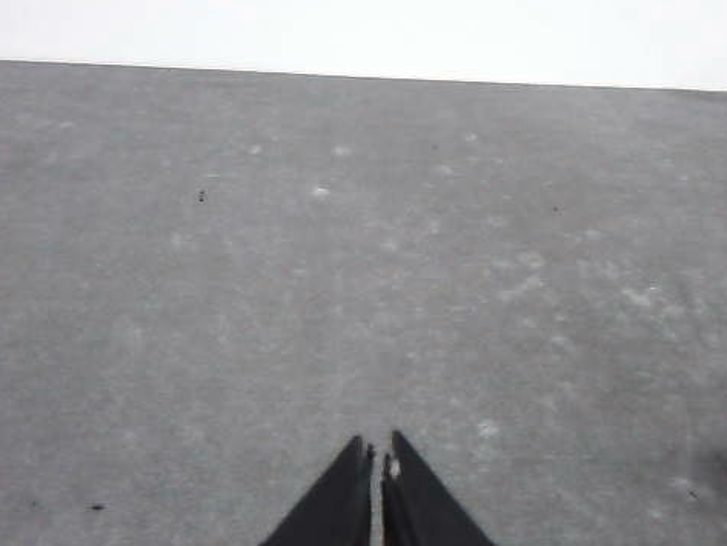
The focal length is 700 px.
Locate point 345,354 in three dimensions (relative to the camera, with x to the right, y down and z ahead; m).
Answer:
(-0.009, 0.039, 0.329)

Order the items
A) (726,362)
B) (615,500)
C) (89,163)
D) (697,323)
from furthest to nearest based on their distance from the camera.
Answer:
1. (89,163)
2. (697,323)
3. (726,362)
4. (615,500)

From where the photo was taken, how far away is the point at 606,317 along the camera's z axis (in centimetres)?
36.8

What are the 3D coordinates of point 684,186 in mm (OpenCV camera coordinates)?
(239, -64, 520)

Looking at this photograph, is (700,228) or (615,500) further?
(700,228)

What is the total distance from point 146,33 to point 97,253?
0.350 meters

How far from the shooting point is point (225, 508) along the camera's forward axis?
25.0 cm

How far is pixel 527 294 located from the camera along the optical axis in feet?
1.258

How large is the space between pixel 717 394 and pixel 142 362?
263 mm

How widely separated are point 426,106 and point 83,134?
0.293 metres

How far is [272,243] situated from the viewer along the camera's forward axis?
0.414 meters

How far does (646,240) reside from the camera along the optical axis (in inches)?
17.46

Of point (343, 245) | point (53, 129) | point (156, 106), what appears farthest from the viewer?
point (156, 106)

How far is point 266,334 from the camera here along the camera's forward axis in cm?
33.9

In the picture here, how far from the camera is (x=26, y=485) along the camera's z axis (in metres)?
0.254

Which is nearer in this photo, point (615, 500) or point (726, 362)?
point (615, 500)

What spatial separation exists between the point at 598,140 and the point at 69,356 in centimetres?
45.5

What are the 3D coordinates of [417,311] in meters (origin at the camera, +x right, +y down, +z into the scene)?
(0.028, 0.020, 0.364)

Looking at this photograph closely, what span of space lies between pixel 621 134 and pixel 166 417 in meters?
0.476

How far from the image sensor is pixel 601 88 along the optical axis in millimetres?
720

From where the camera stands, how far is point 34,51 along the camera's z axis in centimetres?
66.8

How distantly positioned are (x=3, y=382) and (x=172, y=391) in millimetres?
71

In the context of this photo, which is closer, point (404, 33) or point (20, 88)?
point (20, 88)
